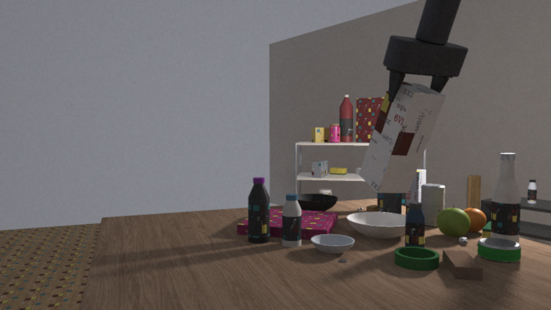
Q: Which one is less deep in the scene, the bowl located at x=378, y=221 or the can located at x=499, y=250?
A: Looks like the can.
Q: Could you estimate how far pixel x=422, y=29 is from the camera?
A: It's about 26.3 in away.
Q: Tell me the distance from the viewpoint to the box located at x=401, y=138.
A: I'd estimate 28.2 in.
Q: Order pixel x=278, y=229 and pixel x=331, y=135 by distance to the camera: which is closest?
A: It's pixel x=278, y=229.
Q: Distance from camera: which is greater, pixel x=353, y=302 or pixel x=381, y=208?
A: I think pixel x=381, y=208.
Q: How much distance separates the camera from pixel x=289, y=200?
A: Its depth is about 39.3 in.
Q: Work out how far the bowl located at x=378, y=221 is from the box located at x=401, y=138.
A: Around 20.7 in.
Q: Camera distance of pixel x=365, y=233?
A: About 41.9 in.
